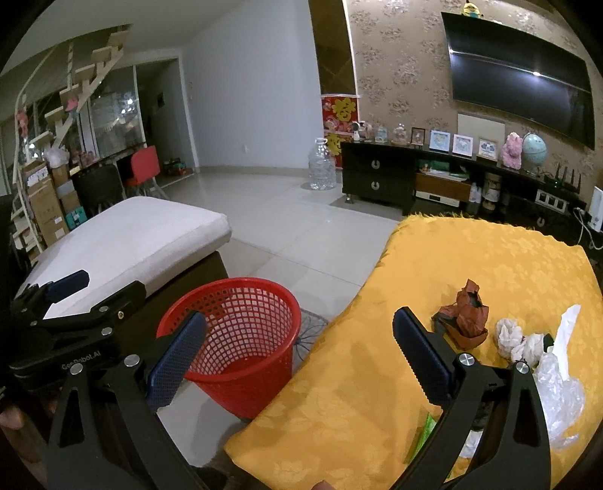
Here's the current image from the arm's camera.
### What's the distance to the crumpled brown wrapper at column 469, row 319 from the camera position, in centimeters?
20.4 centimeters

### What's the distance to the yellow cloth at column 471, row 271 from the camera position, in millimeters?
337 millimeters

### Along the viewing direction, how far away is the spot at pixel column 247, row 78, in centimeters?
203.6 centimeters

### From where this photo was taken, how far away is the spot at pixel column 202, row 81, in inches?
95.4 inches

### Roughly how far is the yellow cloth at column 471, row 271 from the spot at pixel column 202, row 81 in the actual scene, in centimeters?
357.5 centimeters

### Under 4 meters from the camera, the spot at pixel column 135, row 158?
yes

